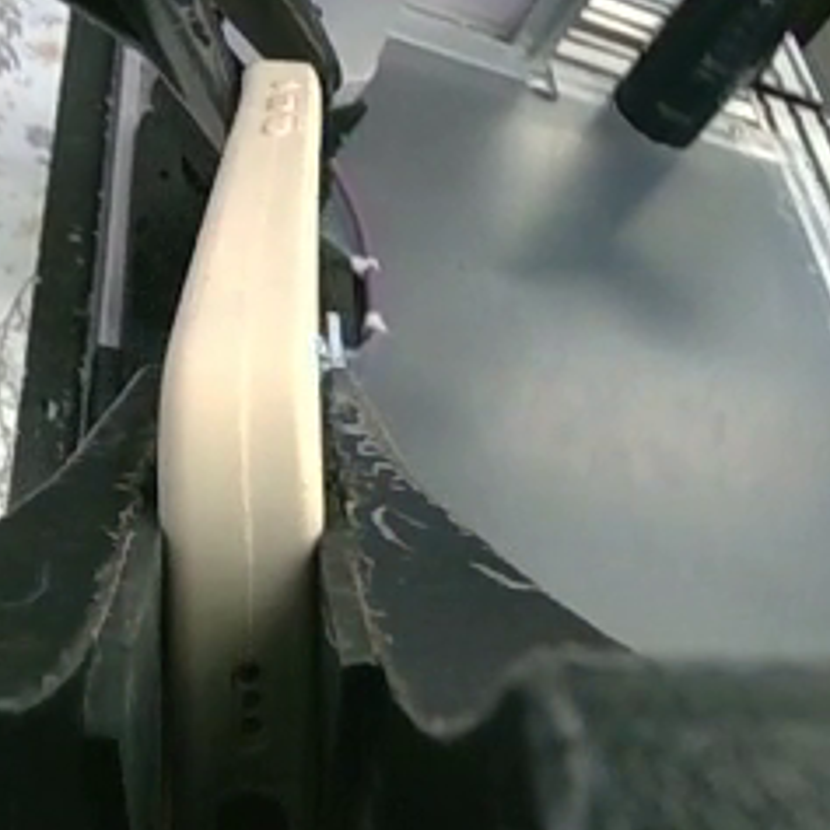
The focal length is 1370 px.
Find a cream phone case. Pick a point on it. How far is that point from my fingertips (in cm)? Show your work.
Where the fingertips would meet: at (239, 404), depth ≈ 14.9 cm
Cream phone case: at (239, 397), depth ≈ 10.1 cm
Forward = object depth - fingertip depth = 10.1 - 14.9 = -4.8 cm
Right of the fingertips ≈ 0.1 cm
Down from the fingertips ≈ -0.7 cm
Total distance = √(forward² + right² + down²) = √((-4.8)² + 0.1² + (-0.7)²) = 4.9 cm
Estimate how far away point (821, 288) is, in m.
0.925
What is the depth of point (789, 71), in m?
1.128
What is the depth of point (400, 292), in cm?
75.8
